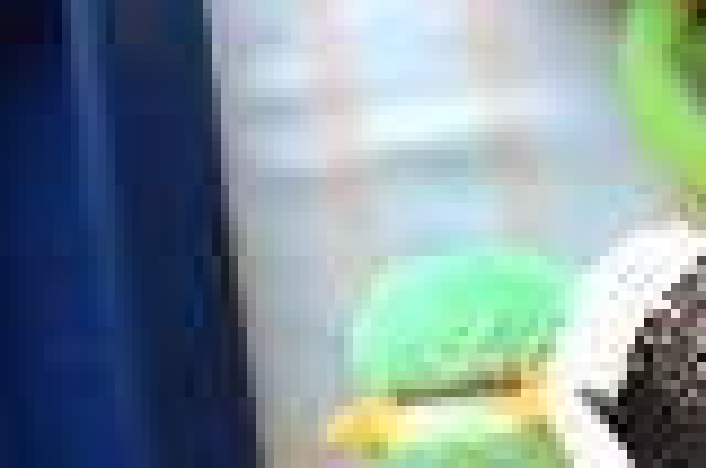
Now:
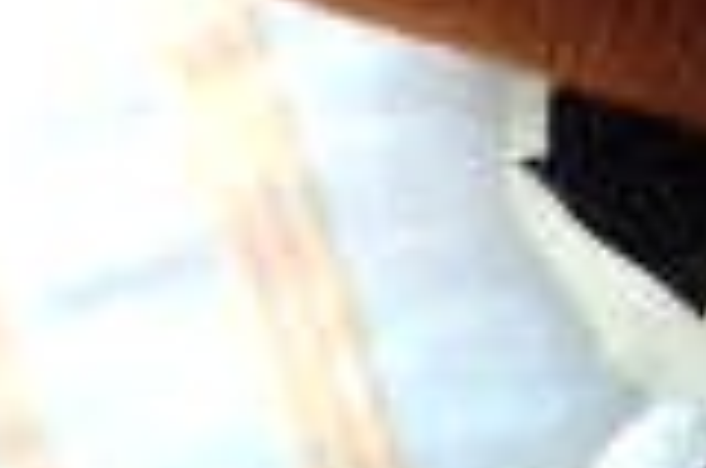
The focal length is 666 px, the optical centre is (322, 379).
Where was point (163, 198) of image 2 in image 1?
out of view
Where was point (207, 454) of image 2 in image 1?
[428, 36]
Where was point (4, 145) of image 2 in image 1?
out of view
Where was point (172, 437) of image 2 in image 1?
[413, 30]
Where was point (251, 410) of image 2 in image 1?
[451, 18]
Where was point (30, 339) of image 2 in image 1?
out of view
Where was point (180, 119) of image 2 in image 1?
out of view
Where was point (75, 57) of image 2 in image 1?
out of view
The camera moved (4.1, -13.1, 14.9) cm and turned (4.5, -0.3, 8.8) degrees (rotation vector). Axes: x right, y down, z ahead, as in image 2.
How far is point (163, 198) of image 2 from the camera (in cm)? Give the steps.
In image 1: out of view, so can't triangulate
Depth by eye ≈ 9.6 cm
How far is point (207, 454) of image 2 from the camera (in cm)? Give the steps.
In image 1: (428, 36)
Lens distortion: too large to triangulate
Depth by eye ≈ 10.1 cm
